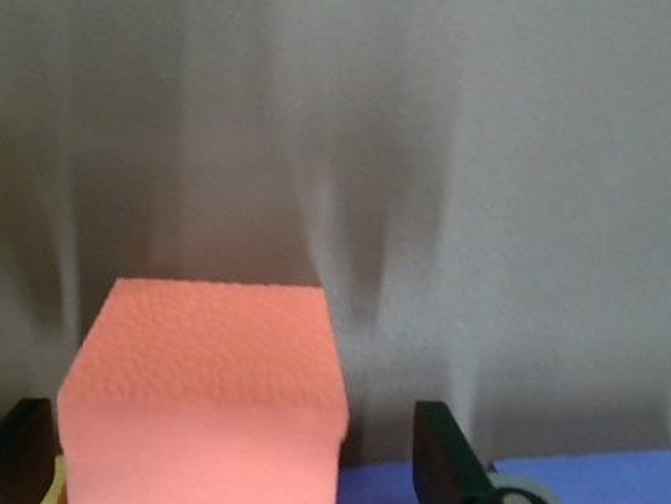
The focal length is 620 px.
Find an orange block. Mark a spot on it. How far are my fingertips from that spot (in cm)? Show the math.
Where the fingertips would meet: at (233, 437), depth ≈ 16.4 cm
Orange block: at (205, 404), depth ≈ 12.0 cm
Forward = object depth - fingertip depth = 12.0 - 16.4 = -4.4 cm
Right of the fingertips ≈ -0.3 cm
Down from the fingertips ≈ -2.3 cm
Straight-line distance = sqrt(forward^2 + right^2 + down^2) = sqrt((-4.4)^2 + (-0.3)^2 + (-2.3)^2) = 5.0 cm
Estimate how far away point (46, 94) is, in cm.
16.2
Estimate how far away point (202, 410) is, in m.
0.120
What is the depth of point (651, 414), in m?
0.192
